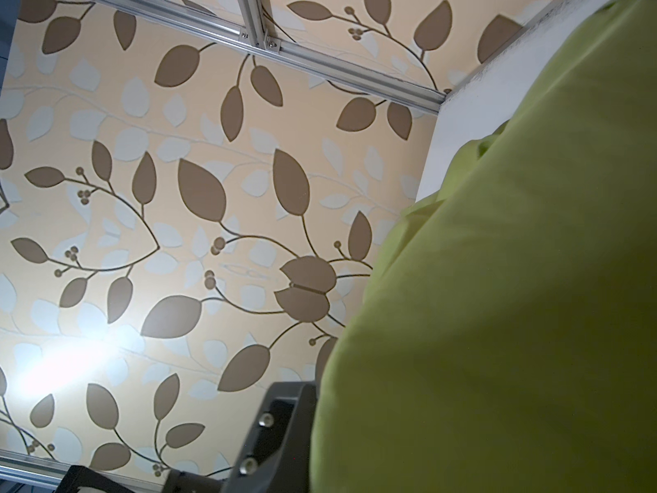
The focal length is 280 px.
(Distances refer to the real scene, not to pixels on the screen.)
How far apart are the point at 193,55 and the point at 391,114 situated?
47.1 centimetres

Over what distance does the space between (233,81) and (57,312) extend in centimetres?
64.7

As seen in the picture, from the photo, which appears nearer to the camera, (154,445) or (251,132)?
(251,132)

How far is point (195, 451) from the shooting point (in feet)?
2.222

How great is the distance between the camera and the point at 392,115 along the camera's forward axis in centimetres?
65.3

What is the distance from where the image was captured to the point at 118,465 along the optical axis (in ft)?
2.179

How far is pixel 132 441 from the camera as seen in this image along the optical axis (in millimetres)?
663

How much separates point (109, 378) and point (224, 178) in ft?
1.722

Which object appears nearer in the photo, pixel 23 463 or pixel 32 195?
pixel 32 195

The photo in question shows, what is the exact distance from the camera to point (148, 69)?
59.6 centimetres

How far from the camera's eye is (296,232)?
0.656 m

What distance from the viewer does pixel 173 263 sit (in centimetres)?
63.6

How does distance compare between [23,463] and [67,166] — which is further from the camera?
[23,463]

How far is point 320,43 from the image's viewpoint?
1.852 feet

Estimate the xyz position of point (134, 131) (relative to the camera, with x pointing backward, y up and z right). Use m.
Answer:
(-0.604, 0.246, -0.442)

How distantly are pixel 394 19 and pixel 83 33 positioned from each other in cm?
66.8

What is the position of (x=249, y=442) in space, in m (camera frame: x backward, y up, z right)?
(-0.133, -0.088, -0.038)

